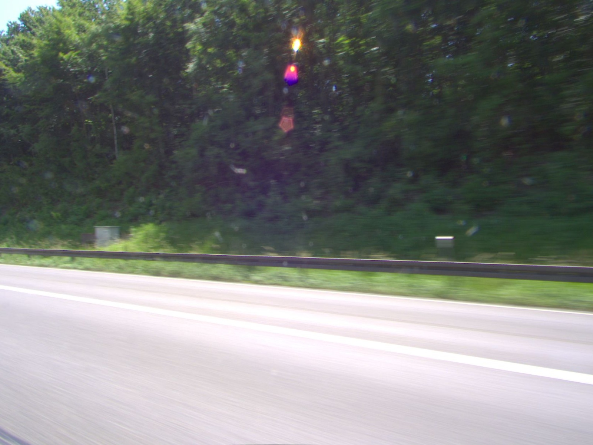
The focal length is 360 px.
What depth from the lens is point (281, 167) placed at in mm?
19812

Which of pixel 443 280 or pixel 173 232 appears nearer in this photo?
pixel 443 280

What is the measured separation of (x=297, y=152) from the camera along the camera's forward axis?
2001 cm

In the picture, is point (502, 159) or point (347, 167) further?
point (347, 167)

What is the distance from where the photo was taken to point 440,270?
869cm

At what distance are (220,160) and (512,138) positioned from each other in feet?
48.9

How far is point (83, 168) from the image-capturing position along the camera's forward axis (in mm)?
32426

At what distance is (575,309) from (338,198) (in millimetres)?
10166

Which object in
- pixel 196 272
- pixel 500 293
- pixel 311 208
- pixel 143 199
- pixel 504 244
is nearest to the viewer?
pixel 500 293

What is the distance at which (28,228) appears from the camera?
25493mm

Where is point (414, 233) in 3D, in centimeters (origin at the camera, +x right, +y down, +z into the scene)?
(387, 36, 1225)

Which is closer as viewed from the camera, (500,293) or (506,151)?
(500,293)

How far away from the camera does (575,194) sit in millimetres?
11919

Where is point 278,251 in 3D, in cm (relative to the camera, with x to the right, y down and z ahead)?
(-70, 107, 1382)

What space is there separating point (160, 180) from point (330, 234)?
53.3 ft

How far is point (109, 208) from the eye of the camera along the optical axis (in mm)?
26189

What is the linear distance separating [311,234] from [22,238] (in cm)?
2176

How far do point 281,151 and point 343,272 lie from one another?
10181mm

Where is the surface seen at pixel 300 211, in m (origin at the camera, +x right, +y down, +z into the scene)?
(0.14, -0.47, 16.34)

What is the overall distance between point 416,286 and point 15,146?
54485mm

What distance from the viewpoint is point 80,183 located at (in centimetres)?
3359

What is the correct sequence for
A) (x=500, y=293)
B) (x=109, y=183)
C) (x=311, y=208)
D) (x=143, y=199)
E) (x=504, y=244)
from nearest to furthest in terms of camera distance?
(x=500, y=293) < (x=504, y=244) < (x=311, y=208) < (x=143, y=199) < (x=109, y=183)

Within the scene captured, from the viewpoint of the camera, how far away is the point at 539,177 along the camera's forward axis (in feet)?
45.1
